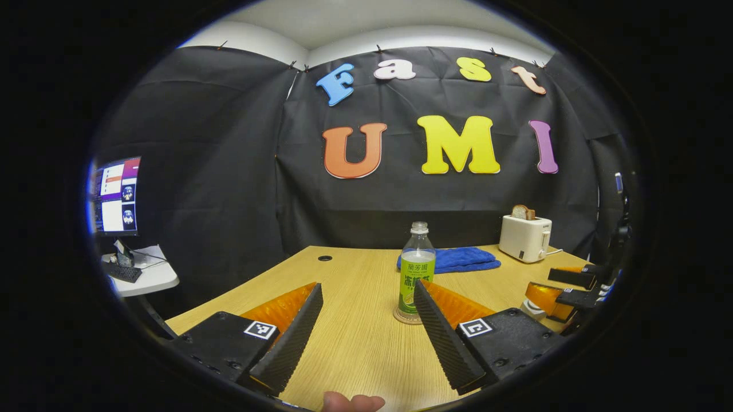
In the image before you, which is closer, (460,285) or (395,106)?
(460,285)

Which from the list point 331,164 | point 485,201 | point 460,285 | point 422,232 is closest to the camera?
point 422,232

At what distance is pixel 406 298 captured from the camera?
278mm

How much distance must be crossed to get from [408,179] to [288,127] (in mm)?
729

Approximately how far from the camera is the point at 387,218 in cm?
74.1

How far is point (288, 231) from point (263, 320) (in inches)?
33.32

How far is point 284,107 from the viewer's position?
0.878 m

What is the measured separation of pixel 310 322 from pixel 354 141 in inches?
32.23

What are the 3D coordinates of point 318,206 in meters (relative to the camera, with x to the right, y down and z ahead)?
(-0.220, -0.018, 0.809)

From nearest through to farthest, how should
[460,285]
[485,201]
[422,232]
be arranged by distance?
[422,232] < [460,285] < [485,201]

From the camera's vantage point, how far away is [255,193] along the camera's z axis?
752mm

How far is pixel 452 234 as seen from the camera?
2.259ft

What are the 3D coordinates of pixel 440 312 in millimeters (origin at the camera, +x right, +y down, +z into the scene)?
(46, 72, 91)

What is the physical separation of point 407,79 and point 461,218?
85.0 cm

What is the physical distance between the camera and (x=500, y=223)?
624 millimetres

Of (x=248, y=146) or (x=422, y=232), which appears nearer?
(x=422, y=232)

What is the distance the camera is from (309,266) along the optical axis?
0.568m

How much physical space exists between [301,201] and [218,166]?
455mm

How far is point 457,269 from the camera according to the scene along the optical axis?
0.467 metres

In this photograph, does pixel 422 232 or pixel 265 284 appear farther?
pixel 265 284

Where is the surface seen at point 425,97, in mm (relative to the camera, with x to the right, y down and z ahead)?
(286, -621, 695)

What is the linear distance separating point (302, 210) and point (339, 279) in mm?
491

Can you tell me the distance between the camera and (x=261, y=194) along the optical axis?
2.568ft
